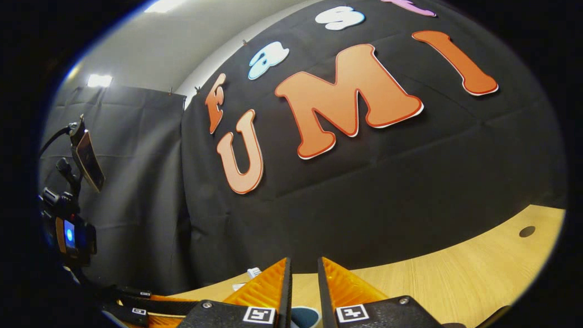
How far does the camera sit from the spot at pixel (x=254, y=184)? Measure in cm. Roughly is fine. ~65 centimeters
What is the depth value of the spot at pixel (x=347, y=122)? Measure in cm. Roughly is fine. ~45 centimeters
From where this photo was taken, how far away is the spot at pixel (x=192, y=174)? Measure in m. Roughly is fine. ~0.93 meters
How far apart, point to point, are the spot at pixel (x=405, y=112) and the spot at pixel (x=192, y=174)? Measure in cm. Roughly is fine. ~105 centimeters
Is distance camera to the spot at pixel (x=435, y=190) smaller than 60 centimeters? yep
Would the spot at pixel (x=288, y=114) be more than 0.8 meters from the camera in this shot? nope
